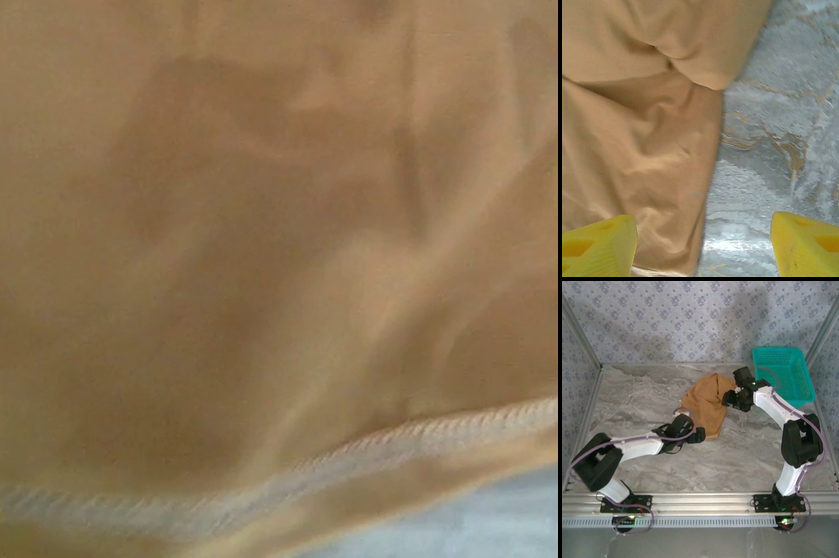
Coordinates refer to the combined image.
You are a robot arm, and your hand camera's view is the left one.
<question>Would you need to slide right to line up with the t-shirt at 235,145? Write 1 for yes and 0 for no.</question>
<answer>0</answer>
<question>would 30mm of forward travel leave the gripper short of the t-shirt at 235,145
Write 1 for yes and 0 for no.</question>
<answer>1</answer>
